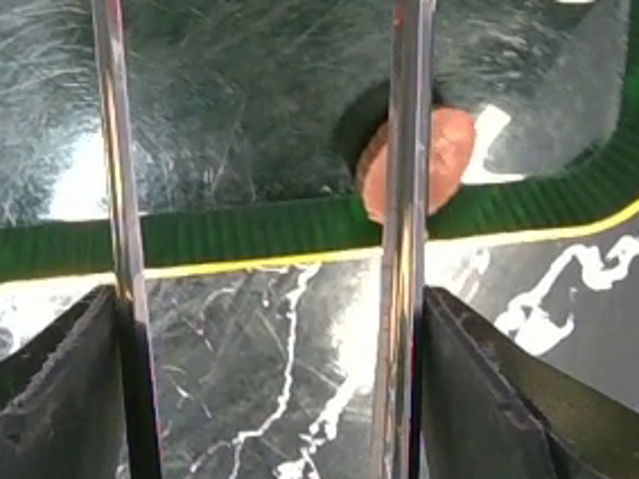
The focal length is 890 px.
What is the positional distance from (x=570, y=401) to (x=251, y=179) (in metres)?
0.164

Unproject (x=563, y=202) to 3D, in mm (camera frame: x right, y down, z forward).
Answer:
(70, -11, 259)

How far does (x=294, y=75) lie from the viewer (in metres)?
0.240

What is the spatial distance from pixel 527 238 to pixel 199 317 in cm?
9.9

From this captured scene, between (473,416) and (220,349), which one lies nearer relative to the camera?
(473,416)

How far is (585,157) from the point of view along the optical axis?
265mm

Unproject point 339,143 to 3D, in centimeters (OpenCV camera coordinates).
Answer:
(0.6, -2.7, 25.0)

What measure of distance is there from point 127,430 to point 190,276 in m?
0.127

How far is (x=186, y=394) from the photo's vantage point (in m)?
0.279

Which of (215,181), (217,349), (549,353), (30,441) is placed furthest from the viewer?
(549,353)

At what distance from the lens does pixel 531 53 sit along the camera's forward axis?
24.9 cm

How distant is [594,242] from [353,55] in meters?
0.101

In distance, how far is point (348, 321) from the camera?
27.8 cm

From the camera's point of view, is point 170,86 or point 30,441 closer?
point 30,441

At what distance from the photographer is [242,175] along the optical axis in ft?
0.817

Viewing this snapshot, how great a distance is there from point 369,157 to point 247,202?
3.8 centimetres

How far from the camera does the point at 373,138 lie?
0.245 m

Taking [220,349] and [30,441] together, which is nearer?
[30,441]

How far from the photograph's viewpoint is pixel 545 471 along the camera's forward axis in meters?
0.079

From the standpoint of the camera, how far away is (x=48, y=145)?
0.775ft

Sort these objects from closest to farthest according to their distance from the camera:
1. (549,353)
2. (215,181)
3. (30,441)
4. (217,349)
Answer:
1. (30,441)
2. (215,181)
3. (217,349)
4. (549,353)

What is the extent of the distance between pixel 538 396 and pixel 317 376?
0.189 metres

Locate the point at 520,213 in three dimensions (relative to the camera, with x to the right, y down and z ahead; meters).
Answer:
(0.057, -0.008, 0.256)
